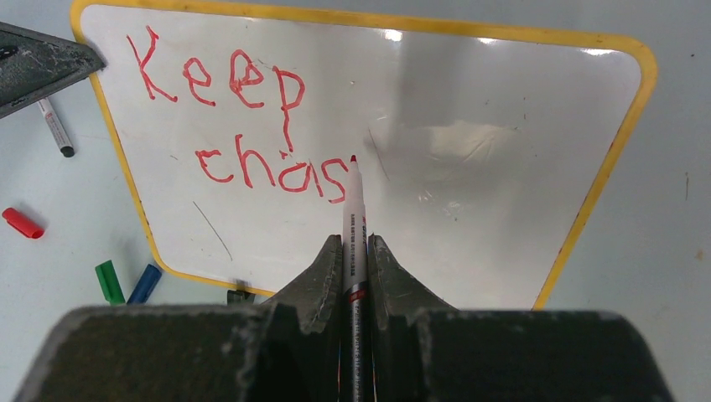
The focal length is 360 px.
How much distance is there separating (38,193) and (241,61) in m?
0.318

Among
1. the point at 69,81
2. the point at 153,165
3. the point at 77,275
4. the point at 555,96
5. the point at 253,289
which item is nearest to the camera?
the point at 555,96

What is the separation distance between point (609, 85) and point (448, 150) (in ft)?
0.253

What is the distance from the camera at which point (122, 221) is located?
1.129 ft

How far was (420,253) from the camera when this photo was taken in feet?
0.778

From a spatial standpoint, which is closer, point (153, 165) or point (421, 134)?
point (421, 134)

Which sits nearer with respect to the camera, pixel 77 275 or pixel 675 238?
pixel 675 238

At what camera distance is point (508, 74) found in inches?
6.63

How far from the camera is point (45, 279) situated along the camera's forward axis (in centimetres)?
33.5

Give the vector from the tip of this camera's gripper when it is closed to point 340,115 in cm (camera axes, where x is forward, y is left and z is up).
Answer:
(4.7, 0.9, 6.4)

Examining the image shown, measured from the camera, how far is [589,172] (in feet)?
0.606

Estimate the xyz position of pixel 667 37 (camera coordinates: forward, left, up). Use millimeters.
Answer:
(342, -296, 158)

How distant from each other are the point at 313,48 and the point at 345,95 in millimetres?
27

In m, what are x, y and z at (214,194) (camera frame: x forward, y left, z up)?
(0.245, 0.098, 0.006)

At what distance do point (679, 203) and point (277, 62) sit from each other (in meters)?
0.343

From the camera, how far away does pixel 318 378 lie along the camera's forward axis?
61 mm

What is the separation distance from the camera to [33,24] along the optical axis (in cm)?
41.9

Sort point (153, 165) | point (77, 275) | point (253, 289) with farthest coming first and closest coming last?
1. point (77, 275)
2. point (253, 289)
3. point (153, 165)

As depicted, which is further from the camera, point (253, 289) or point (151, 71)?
point (253, 289)

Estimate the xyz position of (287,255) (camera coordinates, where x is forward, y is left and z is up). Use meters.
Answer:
(0.263, 0.052, -0.038)

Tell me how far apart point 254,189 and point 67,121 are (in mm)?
291

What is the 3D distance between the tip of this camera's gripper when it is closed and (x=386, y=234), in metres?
0.087

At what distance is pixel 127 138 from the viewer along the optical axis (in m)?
0.234

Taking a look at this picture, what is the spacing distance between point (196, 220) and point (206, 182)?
0.038 meters

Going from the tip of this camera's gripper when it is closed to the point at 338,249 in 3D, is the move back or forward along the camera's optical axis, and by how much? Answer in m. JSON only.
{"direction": "back", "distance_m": 0.027}

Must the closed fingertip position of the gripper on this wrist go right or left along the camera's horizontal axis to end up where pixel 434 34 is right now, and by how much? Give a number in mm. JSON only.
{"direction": "right", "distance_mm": 36}

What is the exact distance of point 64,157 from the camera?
368mm
